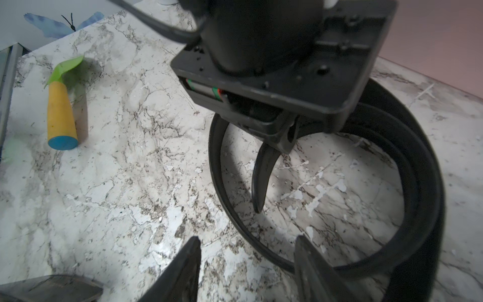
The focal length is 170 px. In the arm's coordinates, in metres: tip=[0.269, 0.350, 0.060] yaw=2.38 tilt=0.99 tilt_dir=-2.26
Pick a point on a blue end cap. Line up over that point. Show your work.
Blue end cap: at (59, 143)
Going straight down, the gripper lands at: (250, 249)
Error right in the image ≈ -0.227 m
Error up in the image ≈ 0.103 m
Image right, in the arm's axes = (cos(yaw), sin(yaw)) = (cos(2.38), sin(2.38)) = (-0.724, 0.690)
Image up, in the arm's axes = (-sin(yaw), cos(yaw)) = (-0.690, -0.724)
Move = error right * image right + error up * image up = -0.227 * (-0.724, 0.690) + 0.103 * (-0.690, -0.724) = (0.093, -0.231) m
Goal = tip + move = (0.269, 0.350) + (0.093, -0.231) = (0.362, 0.119) m
Distance to move = sqrt(0.093^2 + (-0.231)^2) = 0.249 m
Lined up before the move (within 0.02 m)? 0.249 >= 0.02, so no
